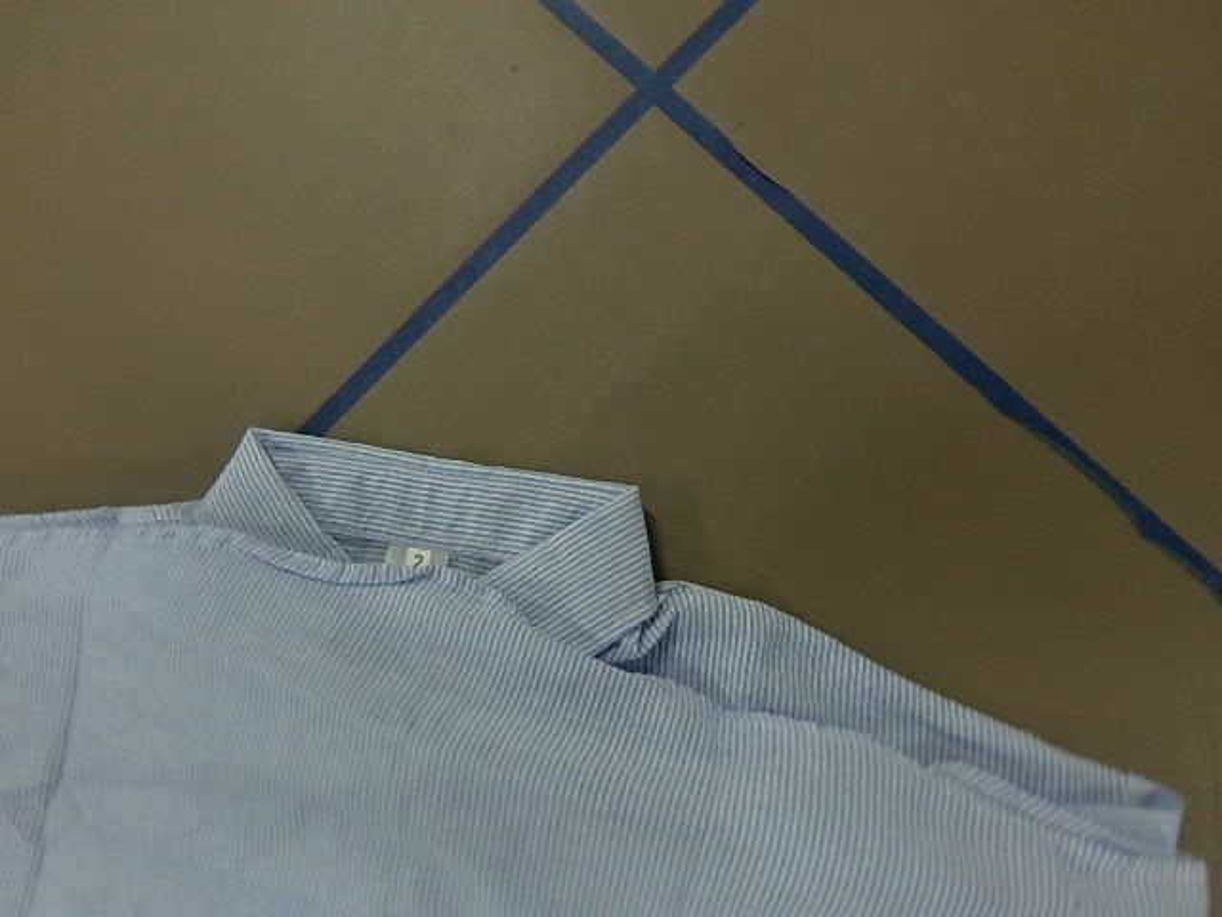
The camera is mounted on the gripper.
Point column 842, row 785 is 1.8 centimeters above the table.
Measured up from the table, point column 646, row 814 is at 1.7 centimeters.
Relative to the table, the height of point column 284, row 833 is 1.9 centimeters.
